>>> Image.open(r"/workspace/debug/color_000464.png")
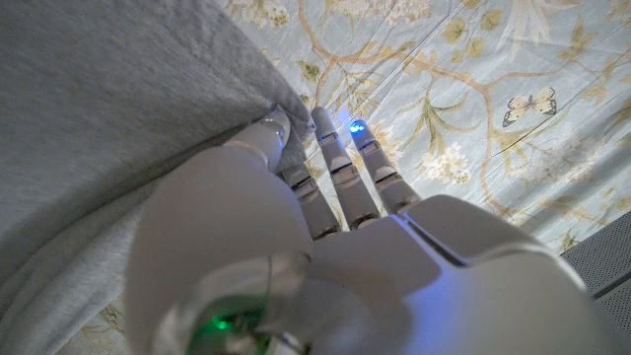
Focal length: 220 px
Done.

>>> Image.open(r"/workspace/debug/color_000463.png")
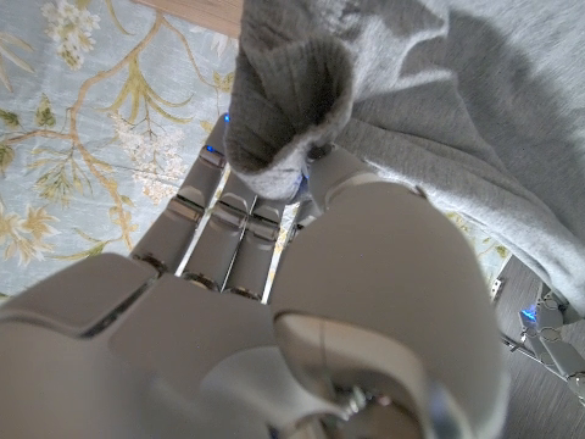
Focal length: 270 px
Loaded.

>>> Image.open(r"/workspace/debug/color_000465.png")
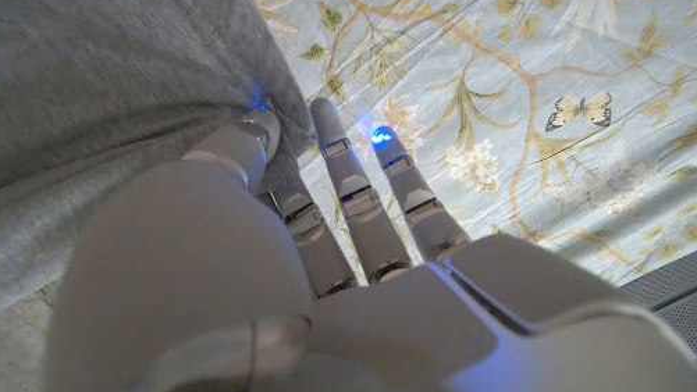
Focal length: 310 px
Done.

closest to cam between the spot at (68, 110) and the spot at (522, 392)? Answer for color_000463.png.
the spot at (68, 110)

